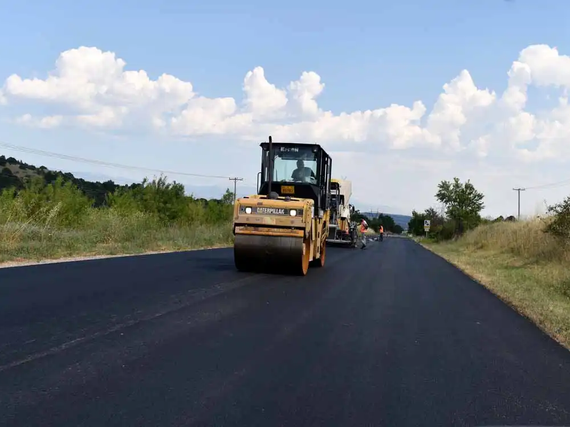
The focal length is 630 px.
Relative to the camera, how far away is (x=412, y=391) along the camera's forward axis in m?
5.72

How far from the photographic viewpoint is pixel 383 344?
25.7 feet

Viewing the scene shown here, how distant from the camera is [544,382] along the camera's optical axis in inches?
248

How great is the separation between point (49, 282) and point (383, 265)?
13.6m

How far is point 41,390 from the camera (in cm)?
515

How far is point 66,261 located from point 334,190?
18.0m

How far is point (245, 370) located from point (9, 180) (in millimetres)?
71449

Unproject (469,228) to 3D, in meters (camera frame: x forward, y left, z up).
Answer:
(58.00, -16.88, -1.38)

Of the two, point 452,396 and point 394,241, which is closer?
point 452,396

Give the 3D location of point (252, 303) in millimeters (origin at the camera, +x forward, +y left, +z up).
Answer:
(10726, 555, -1531)

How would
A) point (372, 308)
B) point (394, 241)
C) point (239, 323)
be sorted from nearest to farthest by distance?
point (239, 323) < point (372, 308) < point (394, 241)

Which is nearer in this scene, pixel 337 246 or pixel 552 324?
pixel 552 324

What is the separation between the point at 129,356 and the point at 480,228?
42.3m

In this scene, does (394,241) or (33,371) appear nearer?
(33,371)

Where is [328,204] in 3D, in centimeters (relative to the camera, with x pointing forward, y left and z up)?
(1925, -131, 27)

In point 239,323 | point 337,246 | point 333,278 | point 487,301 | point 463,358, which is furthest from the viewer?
point 337,246

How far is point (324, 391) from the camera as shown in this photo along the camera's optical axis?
562 centimetres

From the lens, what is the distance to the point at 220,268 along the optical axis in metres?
17.1

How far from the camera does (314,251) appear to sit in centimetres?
1744

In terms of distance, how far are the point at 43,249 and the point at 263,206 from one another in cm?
808

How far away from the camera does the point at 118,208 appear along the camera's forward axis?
3911 centimetres

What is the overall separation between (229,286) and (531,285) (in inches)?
321

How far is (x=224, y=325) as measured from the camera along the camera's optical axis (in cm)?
851
